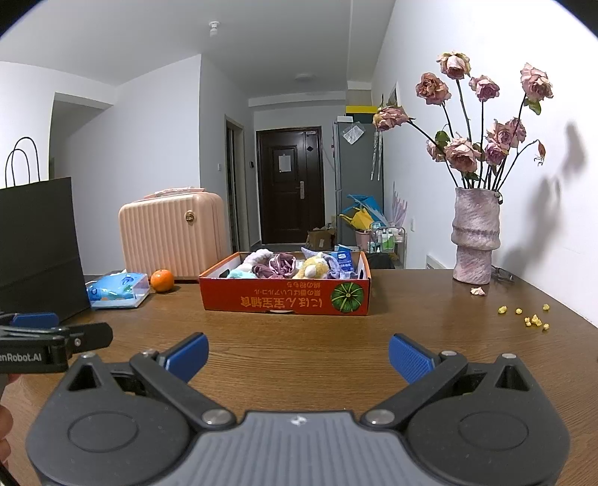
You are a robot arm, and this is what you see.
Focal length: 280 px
lens-to-shallow red cardboard box @ (283, 297) distance: 0.50 m.
farther of point (348, 48) and point (280, 239): Point (280, 239).
depth to point (393, 190): 2.48 m.
estimated depth of point (213, 67): 2.66 m.
point (495, 156)-to-point (432, 181) depth gap: 0.98 m.
point (334, 35) z-depth: 2.13 m.
